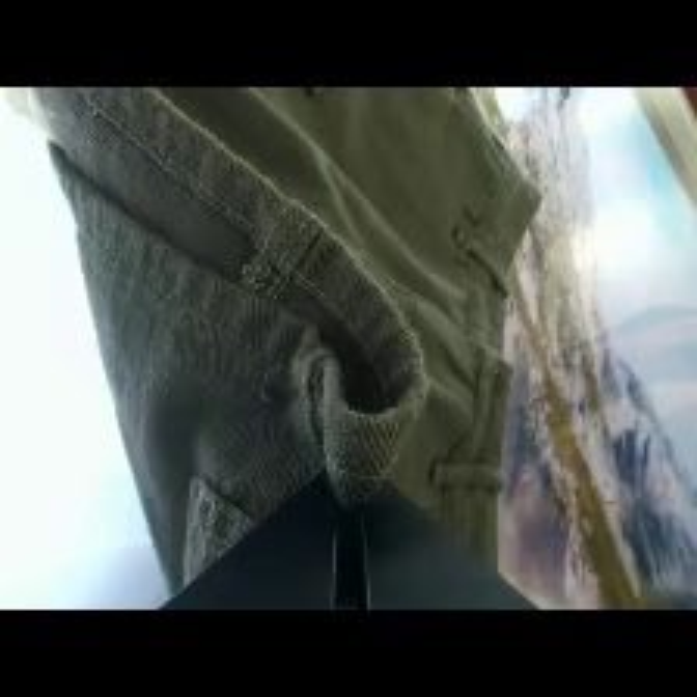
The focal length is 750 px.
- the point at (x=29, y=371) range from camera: 26 centimetres
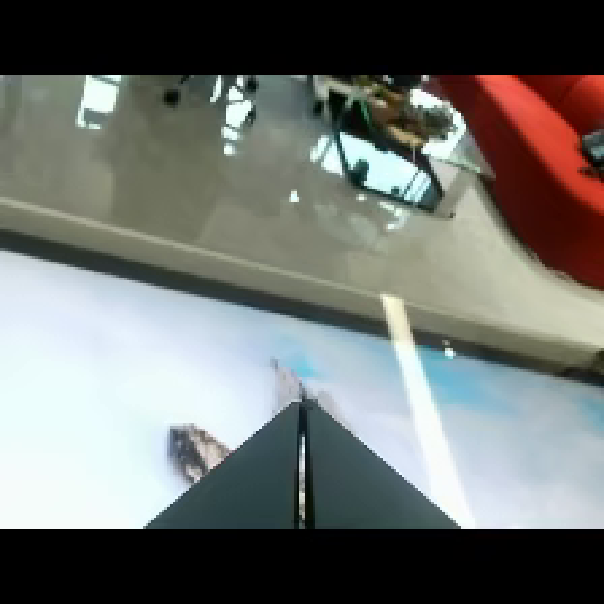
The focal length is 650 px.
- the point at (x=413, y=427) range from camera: 99 centimetres
